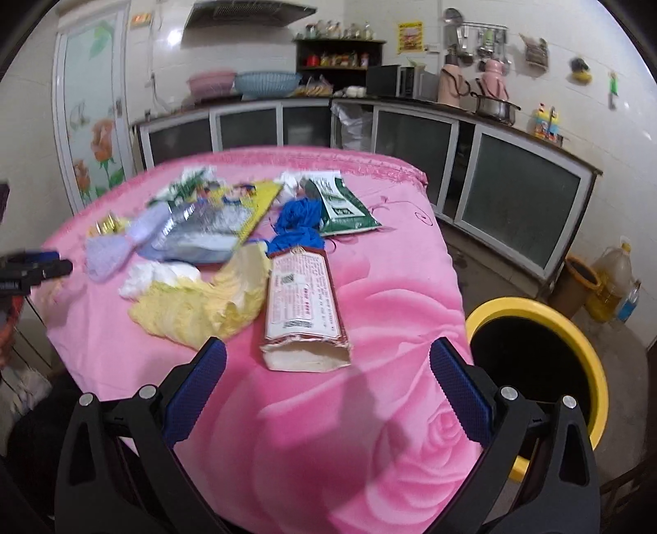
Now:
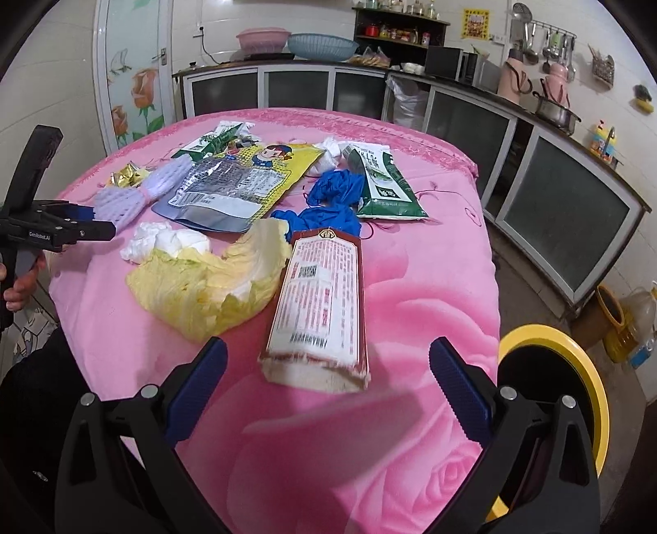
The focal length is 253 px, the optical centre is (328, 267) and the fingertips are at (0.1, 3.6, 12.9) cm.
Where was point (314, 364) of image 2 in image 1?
[305, 341]
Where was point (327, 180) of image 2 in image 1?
[290, 209]
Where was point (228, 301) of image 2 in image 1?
[229, 309]
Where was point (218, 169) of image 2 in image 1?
[193, 213]
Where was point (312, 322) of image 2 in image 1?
[298, 312]
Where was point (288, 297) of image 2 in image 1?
[275, 299]
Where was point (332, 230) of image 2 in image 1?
[301, 246]
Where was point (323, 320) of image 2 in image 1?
[306, 309]
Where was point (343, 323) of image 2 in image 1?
[323, 311]
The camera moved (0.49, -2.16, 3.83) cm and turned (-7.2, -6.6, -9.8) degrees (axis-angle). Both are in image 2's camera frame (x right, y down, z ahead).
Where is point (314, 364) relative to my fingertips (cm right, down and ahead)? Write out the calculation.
Match in image 1: (305, 341)
Lens distortion: small
Without the rotation = (305, 341) rotated by (7.2, 6.6, 9.8) degrees = (325, 305)
Parallax in y = 305 − 364 = -59 px
Pixels from centre = 305 − 267 = 38 px
Depth = (focal length × move down − pixels from centre × move ahead) / parallax = (253 × (-2.16) − 38 × 3.83) / (-59) = (-546.48 − 145.54) / (-59) = -692.02 / (-59) = 11.7 cm
Right of the camera ≈ -0.7 cm
Down from the camera ≈ 4.7 cm
Offset = (right, down, depth) − fingertips = (-0.7, 4.7, 11.7) − (0.1, 3.6, 12.9) = (-0.8, 1.1, -1.2) cm
Would closing now pinch that exact spot? yes
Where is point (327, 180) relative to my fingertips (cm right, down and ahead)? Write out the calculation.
Match in image 1: (290, 209)
Lens distortion: small
Without the rotation = (290, 209) rotated by (7.2, 6.6, 9.8) degrees = (332, 172)
Parallax in y = 172 − 180 = -8 px, too small to triangulate
Depth by eye ≈ 28.7 cm
Right of the camera ≈ -0.1 cm
Down from the camera ≈ -10.3 cm
Offset = (right, down, depth) − fingertips = (-0.1, -10.3, 28.7) − (0.1, 3.6, 12.9) = (-0.2, -13.9, 15.8) cm
Would closing now pinch that exact spot? no
